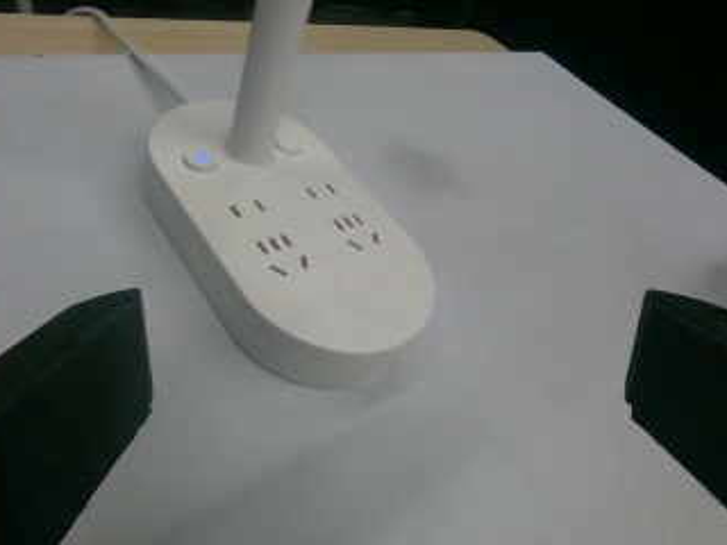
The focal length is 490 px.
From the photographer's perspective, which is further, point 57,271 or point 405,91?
point 405,91

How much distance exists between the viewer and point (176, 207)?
0.721 ft

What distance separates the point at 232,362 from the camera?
0.686 feet

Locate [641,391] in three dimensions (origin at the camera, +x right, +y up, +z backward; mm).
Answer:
(48, -21, -87)

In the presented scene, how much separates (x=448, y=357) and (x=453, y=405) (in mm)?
27

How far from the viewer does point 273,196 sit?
238 mm

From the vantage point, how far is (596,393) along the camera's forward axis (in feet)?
0.898

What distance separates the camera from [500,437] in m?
0.233

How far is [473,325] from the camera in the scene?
0.276 m

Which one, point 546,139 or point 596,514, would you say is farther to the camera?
point 546,139

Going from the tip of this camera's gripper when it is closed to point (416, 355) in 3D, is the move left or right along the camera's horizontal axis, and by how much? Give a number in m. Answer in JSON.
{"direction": "right", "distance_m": 0.022}

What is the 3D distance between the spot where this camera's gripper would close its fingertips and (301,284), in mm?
99

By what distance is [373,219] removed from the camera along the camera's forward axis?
25.4 centimetres

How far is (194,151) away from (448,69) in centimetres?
34.6

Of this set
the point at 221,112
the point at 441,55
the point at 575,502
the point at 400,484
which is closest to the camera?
the point at 400,484

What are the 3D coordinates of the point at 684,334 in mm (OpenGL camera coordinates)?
(50, -10, -78)

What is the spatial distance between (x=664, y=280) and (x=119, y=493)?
380 millimetres

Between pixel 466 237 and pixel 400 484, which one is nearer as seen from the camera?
pixel 400 484

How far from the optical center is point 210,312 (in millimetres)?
220

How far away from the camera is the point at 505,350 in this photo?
27.1 centimetres

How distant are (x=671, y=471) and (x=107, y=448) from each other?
10.93 inches

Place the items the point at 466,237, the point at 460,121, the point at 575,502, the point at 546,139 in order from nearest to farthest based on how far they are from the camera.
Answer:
the point at 575,502
the point at 466,237
the point at 460,121
the point at 546,139

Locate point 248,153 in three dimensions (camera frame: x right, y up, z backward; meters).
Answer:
(-0.057, 0.059, -0.241)

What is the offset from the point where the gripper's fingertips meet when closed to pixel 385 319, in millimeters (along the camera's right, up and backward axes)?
(4, -12, -99)

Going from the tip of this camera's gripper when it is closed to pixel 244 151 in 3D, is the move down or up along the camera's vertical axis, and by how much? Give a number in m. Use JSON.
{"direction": "up", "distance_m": 0.067}

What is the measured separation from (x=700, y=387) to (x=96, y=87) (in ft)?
1.098

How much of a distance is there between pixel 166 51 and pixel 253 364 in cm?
30.2
